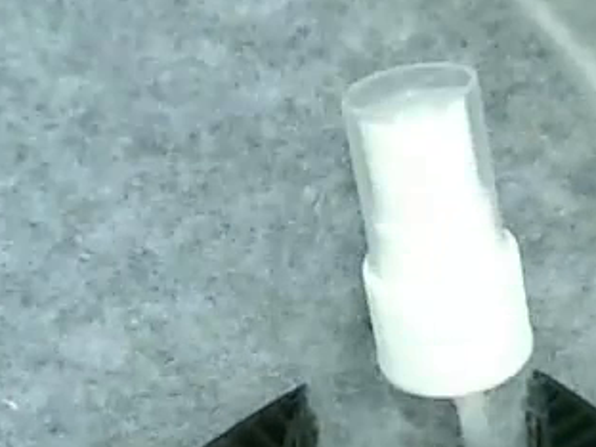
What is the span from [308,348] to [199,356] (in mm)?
18

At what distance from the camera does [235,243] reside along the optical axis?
0.432ft

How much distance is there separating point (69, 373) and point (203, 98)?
0.179 feet

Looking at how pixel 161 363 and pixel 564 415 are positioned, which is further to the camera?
pixel 161 363

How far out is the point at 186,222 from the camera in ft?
0.428

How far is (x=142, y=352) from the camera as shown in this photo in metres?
0.143

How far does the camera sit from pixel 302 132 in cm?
12.3

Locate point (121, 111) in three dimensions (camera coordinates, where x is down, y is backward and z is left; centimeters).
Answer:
(-1.5, -12.3, 2.4)

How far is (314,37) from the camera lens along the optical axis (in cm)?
11.6

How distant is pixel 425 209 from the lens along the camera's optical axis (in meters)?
0.114

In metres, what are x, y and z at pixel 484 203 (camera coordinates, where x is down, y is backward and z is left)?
(-0.003, -0.117, -0.026)

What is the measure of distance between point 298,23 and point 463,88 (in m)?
0.023

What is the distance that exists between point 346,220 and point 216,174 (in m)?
0.020

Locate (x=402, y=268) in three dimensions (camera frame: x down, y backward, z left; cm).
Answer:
(0.6, -11.9, -1.4)

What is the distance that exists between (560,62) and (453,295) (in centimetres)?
3.5

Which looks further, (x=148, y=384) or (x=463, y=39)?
(x=148, y=384)

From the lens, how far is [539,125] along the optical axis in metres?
0.119

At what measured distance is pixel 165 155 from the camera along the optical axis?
0.412 ft

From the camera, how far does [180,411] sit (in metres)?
0.148

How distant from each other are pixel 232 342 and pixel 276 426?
1.9cm

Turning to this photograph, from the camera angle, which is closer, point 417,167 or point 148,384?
point 417,167
